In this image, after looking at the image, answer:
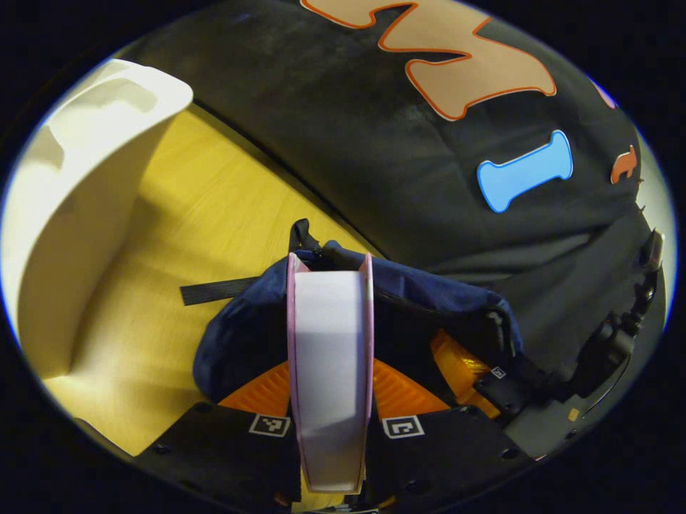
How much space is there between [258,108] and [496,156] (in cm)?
45.3

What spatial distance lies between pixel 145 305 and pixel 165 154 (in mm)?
250

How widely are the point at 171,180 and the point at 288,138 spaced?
219mm

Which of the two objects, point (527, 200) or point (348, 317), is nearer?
point (348, 317)

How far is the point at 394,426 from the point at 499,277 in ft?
2.487

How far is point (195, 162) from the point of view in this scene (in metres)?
0.276

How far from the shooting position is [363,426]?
0.266ft

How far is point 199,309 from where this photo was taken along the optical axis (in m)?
0.214

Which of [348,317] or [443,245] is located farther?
[443,245]

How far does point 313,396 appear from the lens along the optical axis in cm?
8.7

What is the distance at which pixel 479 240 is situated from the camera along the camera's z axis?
54.2 cm

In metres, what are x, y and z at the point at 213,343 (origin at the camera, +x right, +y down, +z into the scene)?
(-0.132, 0.100, 0.191)

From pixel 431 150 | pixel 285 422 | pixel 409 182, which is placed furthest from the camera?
pixel 409 182

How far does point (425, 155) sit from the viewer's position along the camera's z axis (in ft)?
1.178

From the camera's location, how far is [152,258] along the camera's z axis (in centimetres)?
18.5

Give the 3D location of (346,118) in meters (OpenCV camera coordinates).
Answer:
(0.007, -0.255, 0.309)

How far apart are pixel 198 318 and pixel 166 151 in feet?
0.929

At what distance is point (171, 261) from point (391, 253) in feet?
1.776

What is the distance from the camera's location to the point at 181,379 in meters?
0.157

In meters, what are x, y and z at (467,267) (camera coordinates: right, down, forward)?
(0.392, 0.036, 0.644)

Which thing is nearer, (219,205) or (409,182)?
(219,205)

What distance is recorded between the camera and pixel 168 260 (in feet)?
0.662

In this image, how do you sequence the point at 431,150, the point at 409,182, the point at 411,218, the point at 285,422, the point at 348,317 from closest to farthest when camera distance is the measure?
the point at 285,422
the point at 348,317
the point at 431,150
the point at 409,182
the point at 411,218
